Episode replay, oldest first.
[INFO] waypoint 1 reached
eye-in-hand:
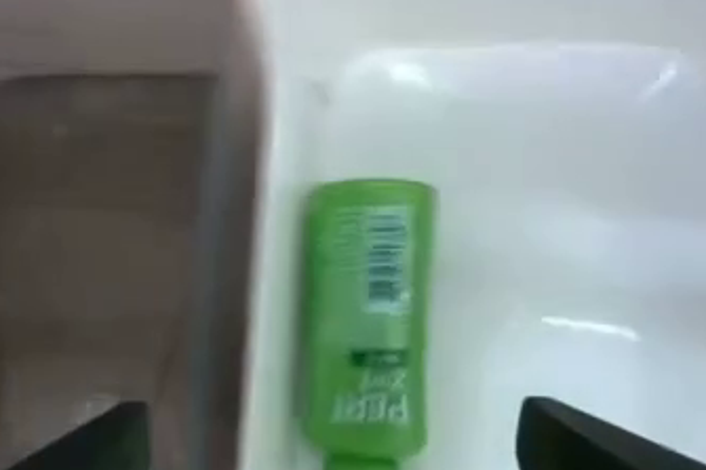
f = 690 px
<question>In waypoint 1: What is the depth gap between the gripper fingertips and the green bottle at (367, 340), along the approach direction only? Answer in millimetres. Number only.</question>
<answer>91</answer>
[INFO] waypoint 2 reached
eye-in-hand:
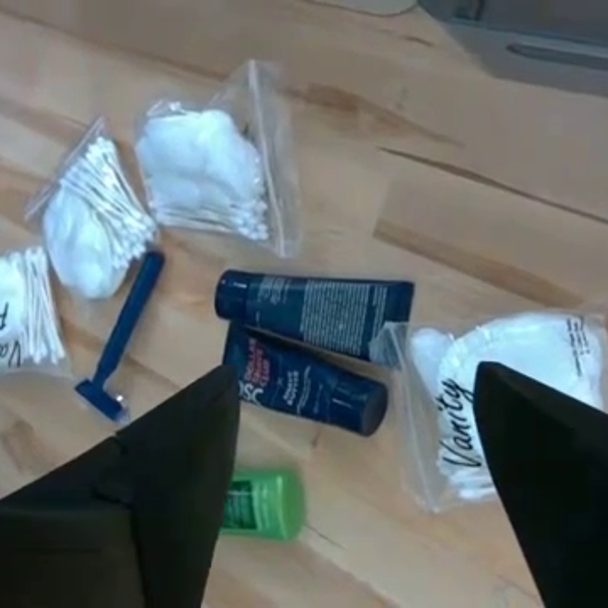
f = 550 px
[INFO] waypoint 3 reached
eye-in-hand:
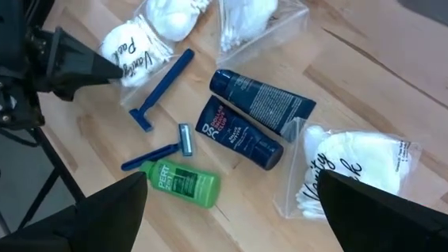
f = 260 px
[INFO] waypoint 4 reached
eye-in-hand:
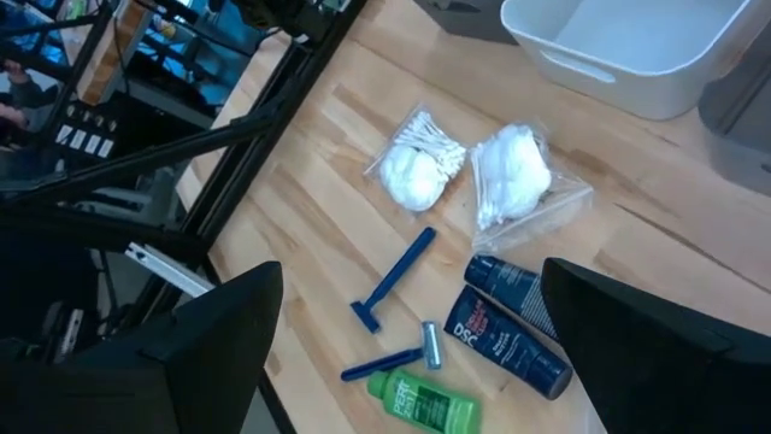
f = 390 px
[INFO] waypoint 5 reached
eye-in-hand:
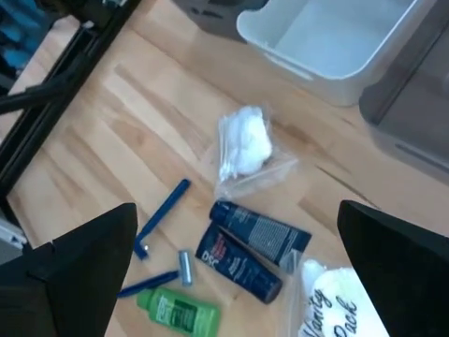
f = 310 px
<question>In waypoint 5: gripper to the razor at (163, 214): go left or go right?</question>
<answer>left</answer>
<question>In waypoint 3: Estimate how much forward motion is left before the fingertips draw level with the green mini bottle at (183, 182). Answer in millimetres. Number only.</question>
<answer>150</answer>
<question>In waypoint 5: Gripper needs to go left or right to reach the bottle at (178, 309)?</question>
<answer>left</answer>
